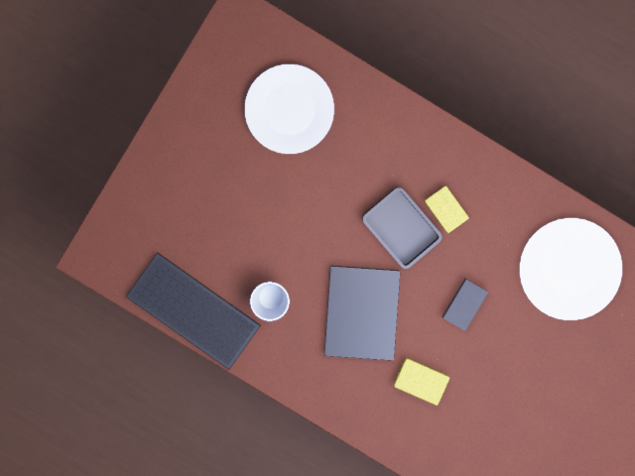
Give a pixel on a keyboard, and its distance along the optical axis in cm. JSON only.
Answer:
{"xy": [192, 310], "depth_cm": 333.2}

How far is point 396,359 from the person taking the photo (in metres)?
3.354

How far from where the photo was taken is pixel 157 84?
13.014ft

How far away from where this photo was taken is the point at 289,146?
10.861 ft

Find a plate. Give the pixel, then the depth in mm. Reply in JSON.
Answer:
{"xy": [571, 269], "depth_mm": 3339}

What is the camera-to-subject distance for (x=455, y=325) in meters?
3.311

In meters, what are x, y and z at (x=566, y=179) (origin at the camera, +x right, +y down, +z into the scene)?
(0.703, -0.164, 3.983)

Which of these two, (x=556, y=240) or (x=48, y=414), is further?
(x=48, y=414)

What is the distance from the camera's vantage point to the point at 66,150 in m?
3.976

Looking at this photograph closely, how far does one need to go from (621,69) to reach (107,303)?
159.7 cm

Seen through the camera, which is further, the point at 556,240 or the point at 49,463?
the point at 49,463

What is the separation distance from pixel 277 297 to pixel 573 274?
0.706 metres

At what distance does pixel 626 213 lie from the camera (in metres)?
3.989

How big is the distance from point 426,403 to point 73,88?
1389 millimetres

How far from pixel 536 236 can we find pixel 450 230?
20.4cm

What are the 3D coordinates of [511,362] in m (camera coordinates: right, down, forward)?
(0.462, 0.297, 3.355)

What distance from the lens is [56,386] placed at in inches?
157.99

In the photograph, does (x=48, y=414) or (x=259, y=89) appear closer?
(x=259, y=89)

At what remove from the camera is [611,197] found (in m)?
3.986
